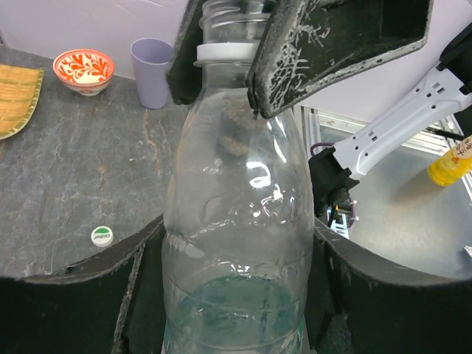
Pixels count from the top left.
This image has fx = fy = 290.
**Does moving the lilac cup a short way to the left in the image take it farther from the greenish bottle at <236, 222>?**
Yes.

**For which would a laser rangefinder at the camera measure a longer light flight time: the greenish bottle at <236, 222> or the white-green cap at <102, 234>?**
The white-green cap.

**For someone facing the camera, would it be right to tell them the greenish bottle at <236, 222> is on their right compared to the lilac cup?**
No.

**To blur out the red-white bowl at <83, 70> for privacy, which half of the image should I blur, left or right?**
Left.

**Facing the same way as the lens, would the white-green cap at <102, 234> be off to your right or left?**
Left.

